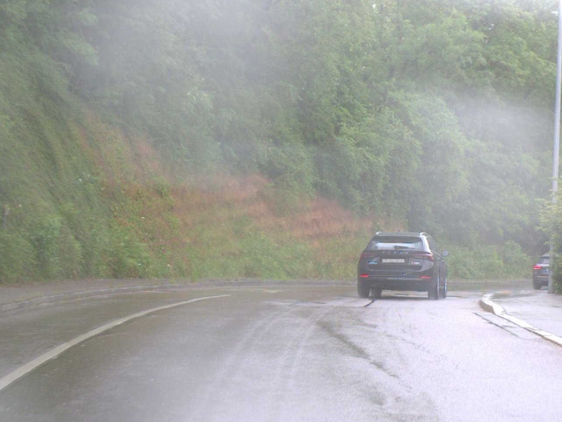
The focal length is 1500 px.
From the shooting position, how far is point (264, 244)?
49.5 meters

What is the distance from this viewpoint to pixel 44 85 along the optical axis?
3594 centimetres

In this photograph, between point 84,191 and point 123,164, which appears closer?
point 84,191

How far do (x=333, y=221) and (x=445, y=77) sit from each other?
16.7 metres

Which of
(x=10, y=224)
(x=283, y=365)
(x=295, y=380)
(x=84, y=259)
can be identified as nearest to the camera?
(x=295, y=380)

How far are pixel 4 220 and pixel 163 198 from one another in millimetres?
14728

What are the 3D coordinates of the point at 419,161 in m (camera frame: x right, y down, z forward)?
(6.14, -2.19, 66.52)

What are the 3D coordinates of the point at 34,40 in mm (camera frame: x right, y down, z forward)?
(-6028, -4149, 37079)

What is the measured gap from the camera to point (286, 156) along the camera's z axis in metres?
55.3

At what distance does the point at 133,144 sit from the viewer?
41150 millimetres

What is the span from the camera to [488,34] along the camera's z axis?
235 ft

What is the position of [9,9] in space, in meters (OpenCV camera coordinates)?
(-5.83, -4.30, 32.47)

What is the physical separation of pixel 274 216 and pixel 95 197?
60.5 ft

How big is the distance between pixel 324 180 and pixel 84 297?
3438cm

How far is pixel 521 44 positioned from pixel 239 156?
30.9m

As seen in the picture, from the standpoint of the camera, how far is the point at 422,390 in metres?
11.7

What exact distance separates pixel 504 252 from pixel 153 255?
4097 cm

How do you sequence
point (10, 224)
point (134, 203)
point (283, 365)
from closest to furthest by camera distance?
point (283, 365) → point (10, 224) → point (134, 203)

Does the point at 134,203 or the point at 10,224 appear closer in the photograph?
the point at 10,224

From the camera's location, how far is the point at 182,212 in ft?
143

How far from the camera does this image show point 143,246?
123ft

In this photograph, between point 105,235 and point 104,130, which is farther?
point 104,130

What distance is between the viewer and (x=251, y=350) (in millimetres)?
14729
